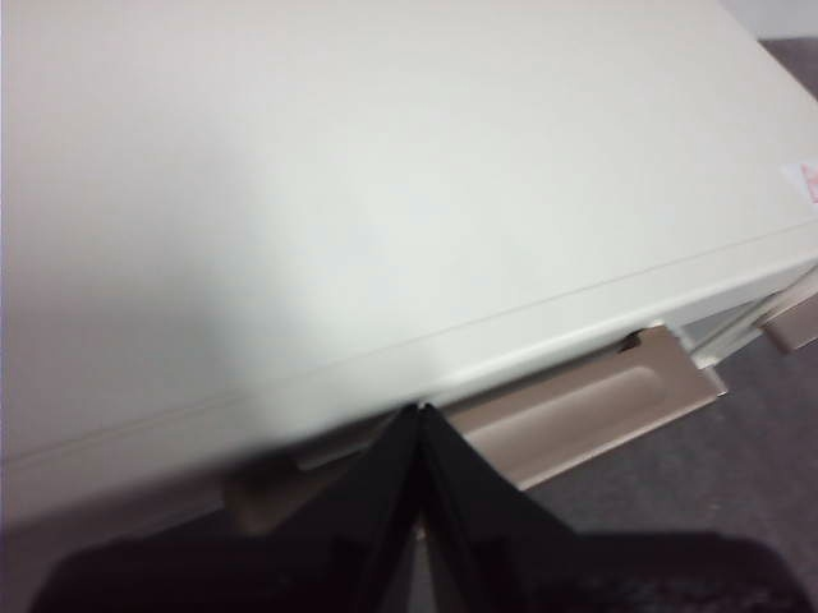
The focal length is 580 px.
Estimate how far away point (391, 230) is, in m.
0.155
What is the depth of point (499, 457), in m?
0.142
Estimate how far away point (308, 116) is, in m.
0.172
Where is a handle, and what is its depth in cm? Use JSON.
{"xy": [577, 415], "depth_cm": 15.4}
